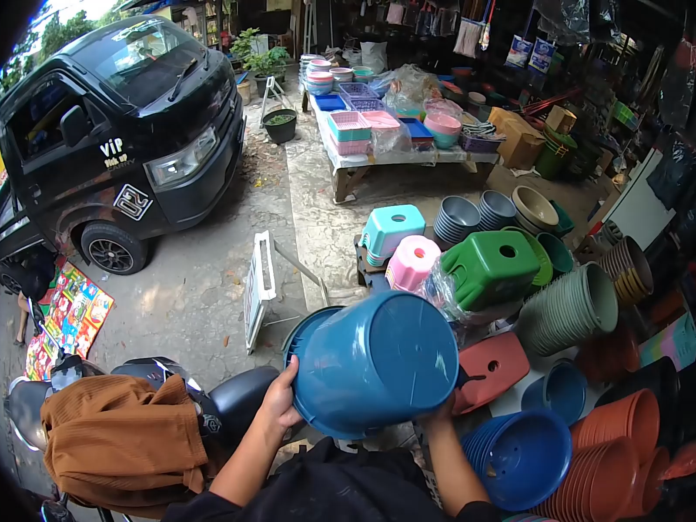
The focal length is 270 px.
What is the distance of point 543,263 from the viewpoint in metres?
0.991

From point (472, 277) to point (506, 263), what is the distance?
10.2 cm

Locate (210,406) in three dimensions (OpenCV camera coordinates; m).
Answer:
(-0.428, 0.440, 0.657)

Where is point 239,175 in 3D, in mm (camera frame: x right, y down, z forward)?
(-1030, -799, 2285)

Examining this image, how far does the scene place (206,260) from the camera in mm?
1781

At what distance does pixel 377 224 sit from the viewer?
1.098 m

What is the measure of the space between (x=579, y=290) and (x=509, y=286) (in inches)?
11.34

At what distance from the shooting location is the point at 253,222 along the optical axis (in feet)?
6.517

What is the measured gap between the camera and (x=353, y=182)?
1908 millimetres

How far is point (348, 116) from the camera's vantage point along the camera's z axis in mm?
1754

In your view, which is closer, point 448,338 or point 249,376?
point 448,338

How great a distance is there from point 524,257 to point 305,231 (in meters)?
1.542

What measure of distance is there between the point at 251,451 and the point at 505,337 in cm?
75.6

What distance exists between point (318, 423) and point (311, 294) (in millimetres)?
1230

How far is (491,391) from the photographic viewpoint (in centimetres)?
62.4

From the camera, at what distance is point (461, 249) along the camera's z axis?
0.681 meters

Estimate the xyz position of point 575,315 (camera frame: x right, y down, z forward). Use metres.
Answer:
(0.720, 0.173, 0.613)

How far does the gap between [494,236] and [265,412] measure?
689 millimetres

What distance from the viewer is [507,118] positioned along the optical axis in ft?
8.112

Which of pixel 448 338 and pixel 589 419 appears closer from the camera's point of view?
pixel 448 338
